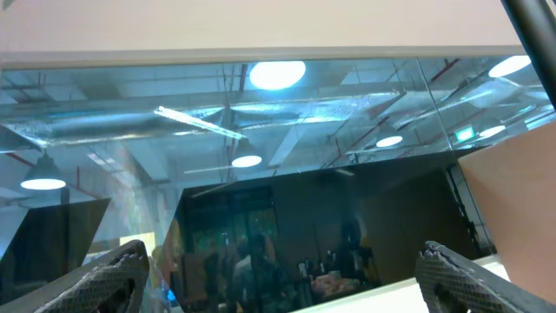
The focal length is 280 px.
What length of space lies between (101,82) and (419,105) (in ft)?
6.350

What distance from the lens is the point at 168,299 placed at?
82.3cm

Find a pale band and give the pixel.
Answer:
(260,31)

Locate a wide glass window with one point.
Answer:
(348,130)

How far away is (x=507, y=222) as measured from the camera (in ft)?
3.190

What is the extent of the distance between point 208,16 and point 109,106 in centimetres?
66.7

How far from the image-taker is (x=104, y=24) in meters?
0.975

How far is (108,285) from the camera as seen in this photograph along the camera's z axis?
0.079m

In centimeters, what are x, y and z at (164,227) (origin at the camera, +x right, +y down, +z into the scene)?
(-36.3, 22.1, 88.2)

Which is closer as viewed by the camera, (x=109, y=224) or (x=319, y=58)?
(x=109, y=224)

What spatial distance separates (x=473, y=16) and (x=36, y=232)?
2004mm

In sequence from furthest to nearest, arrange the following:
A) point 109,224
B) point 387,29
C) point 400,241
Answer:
point 387,29
point 400,241
point 109,224

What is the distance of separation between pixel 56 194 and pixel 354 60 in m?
1.292

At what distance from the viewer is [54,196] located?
87.7 centimetres

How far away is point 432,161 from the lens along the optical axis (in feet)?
3.813

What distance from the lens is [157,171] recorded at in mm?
1003

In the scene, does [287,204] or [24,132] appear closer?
[287,204]

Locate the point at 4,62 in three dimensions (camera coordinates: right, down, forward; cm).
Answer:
(-88.7, -30.4, 90.1)

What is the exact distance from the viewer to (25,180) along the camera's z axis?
936 mm
